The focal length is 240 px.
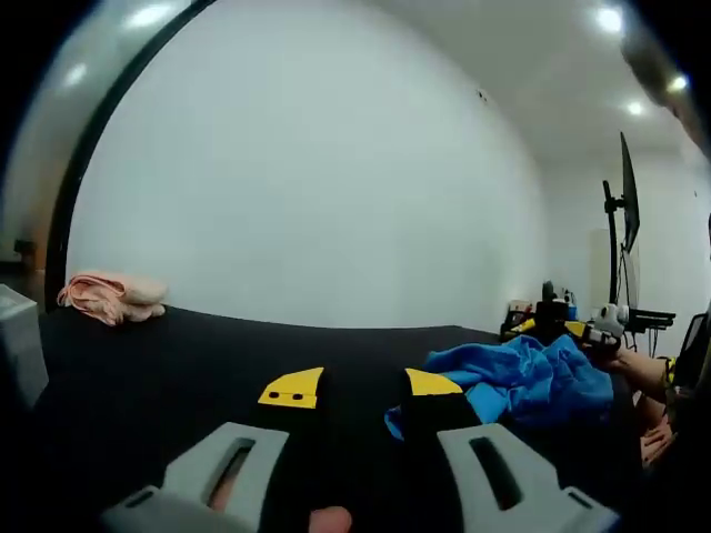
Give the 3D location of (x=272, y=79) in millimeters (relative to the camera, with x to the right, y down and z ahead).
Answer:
(-261, -558, 496)

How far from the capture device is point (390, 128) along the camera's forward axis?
2.385 ft

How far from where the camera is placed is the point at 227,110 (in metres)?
0.443

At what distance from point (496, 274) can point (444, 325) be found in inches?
19.47

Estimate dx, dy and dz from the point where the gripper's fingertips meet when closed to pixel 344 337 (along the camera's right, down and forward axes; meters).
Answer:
(-0.033, 0.110, 0.399)

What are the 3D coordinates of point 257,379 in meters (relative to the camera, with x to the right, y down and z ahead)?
(-0.116, 0.126, 0.224)

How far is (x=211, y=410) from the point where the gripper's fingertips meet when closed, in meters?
0.138

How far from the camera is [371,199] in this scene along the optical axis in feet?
2.254

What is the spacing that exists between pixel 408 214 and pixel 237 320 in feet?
1.991

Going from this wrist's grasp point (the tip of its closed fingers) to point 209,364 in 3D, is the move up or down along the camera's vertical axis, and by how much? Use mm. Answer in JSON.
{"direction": "down", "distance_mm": 65}

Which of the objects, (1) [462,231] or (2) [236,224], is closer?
(2) [236,224]

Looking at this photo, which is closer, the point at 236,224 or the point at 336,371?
the point at 336,371

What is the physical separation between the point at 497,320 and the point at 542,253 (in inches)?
45.39

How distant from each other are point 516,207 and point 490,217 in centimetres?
46.2

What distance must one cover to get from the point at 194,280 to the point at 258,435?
20.37 inches

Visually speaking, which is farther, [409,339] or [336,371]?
[409,339]

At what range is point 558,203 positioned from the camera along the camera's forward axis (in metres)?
1.789

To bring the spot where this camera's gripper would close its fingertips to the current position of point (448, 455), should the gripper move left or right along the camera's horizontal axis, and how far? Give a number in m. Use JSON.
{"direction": "right", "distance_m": 0.026}

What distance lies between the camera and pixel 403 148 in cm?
75.9

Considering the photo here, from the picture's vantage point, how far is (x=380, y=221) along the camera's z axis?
0.706 meters

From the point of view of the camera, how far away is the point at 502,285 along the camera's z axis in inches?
46.15

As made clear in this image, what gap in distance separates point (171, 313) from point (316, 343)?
31.5 centimetres

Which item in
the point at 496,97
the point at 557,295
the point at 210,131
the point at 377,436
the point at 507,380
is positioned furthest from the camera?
the point at 557,295

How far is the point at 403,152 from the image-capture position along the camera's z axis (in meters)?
0.757

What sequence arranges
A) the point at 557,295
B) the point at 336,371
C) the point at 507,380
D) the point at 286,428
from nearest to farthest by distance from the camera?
1. the point at 286,428
2. the point at 507,380
3. the point at 336,371
4. the point at 557,295

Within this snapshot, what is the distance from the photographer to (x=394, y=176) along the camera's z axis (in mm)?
735

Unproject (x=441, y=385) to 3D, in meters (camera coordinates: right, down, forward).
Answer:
(0.035, 0.051, 0.087)
